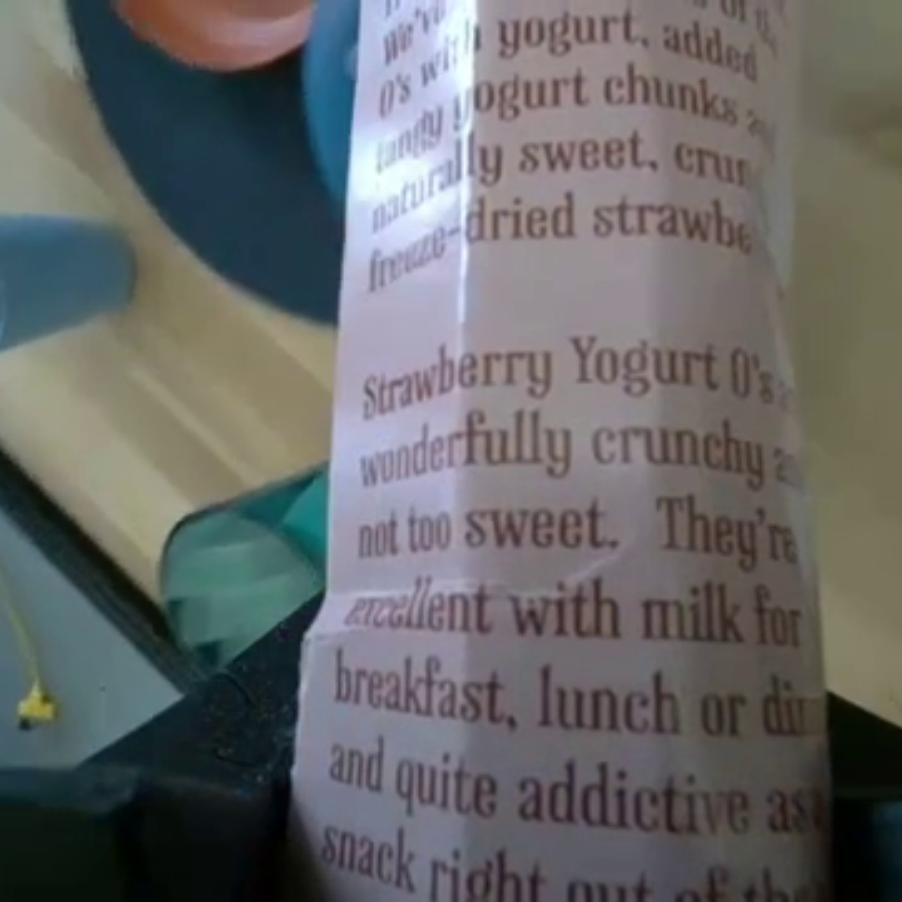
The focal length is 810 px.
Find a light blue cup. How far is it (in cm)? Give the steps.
Location: (51, 261)
Edges: (23, 214), (23, 342)
Size in the image = 342 − 214 = 128 px
Actual size ≈ 7.0 cm
Distance = focal length × actual size / size in the image = 810 × 7.0 / 128 = 44.3 cm
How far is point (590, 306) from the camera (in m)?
0.063
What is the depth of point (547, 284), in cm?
6.4
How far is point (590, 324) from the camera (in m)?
0.063
